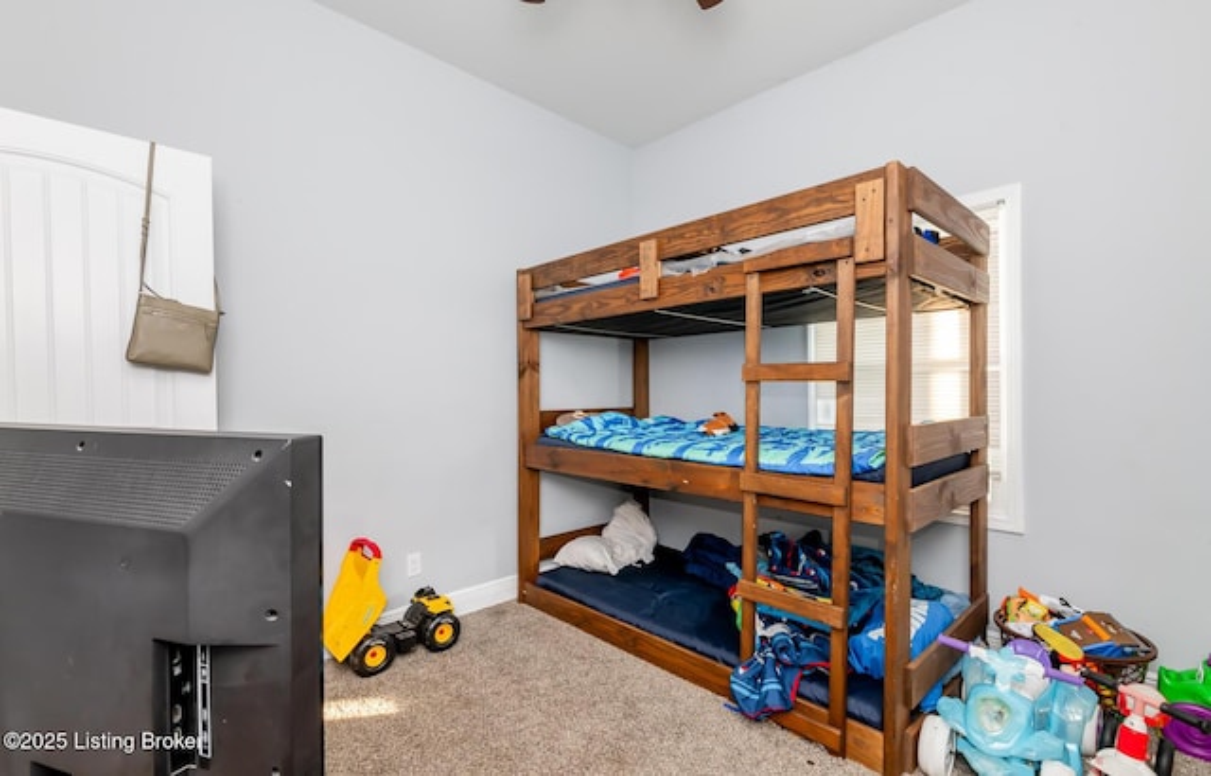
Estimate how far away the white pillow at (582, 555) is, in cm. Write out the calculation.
Endpoints: (553, 557), (619, 568)
True size: about 34.7 cm
Apparent size = sqrt((619 - 553)^2 + (568 - 557)^2) = 67 px
Focal length: about 550 px
Distance = focal length * true size / apparent size = 550 * 34.7 / 67 = 284.9 cm
